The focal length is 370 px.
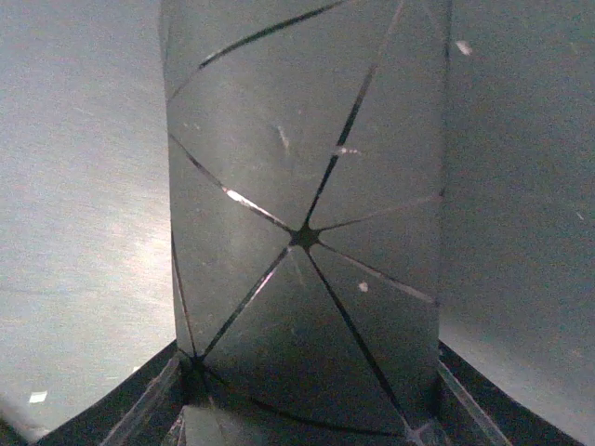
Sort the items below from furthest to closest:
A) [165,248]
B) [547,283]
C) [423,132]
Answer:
[165,248] > [547,283] > [423,132]

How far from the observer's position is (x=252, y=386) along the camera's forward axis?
0.067 m

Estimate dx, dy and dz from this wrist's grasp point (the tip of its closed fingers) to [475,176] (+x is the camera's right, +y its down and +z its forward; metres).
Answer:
(0.058, -0.049, 0.026)

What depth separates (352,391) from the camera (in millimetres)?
65

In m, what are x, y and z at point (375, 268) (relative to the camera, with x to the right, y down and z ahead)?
(0.014, 0.007, 0.062)

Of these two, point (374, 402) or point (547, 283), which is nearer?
point (374, 402)

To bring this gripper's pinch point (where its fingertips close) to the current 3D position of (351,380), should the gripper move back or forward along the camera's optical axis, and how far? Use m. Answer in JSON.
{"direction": "back", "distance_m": 0.031}

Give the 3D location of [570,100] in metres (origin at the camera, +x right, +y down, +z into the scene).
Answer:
(0.087, -0.039, 0.113)

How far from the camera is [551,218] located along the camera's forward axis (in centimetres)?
11.7

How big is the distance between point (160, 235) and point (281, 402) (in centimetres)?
10.6

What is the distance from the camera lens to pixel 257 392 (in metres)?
0.067

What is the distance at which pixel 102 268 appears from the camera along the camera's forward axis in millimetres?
162

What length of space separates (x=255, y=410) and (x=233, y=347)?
0.013 m

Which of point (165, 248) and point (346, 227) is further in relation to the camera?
point (165, 248)

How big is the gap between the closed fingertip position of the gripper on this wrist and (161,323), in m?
0.087

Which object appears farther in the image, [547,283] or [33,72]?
[33,72]

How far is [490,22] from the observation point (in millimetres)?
117

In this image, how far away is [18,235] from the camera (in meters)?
0.174

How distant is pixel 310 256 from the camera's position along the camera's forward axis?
0.063 meters

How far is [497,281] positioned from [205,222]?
4.06 inches

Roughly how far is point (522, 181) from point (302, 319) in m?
0.096

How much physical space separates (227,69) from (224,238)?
29mm

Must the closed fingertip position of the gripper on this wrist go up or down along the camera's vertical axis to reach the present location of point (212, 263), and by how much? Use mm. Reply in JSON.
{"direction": "up", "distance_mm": 26}

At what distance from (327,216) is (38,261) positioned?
16.9 cm

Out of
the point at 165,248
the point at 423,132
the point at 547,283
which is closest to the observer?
the point at 423,132

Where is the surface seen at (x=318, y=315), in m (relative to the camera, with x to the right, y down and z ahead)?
(0.004, 0.016, 0.063)

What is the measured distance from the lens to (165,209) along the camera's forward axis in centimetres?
15.2
